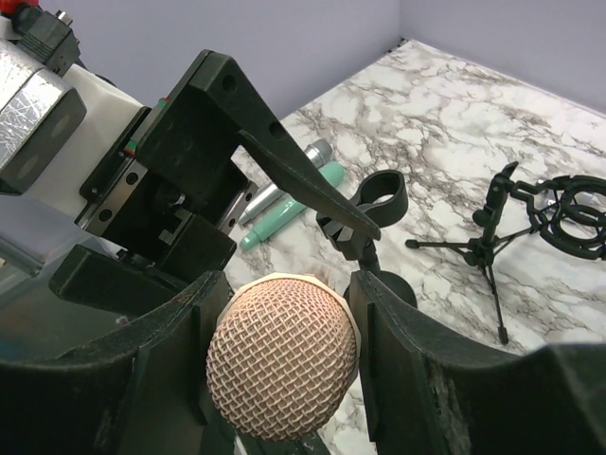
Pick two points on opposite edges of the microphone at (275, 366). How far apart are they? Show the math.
Physical span ≈ 4.9 cm
Edges: (238, 430), (324, 284)
Span in the image = sqrt((324 - 238)^2 + (430 - 284)^2) = 169 px
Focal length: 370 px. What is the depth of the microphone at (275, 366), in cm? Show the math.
Depth = focal length * physical span / span in the image = 370 * 4.9 / 169 = 10.7 cm
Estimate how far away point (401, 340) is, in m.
0.08
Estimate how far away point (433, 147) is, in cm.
71.0
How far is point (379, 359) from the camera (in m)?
0.10
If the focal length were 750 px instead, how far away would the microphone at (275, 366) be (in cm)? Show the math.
Depth = focal length * physical span / span in the image = 750 * 4.9 / 169 = 21.7 cm
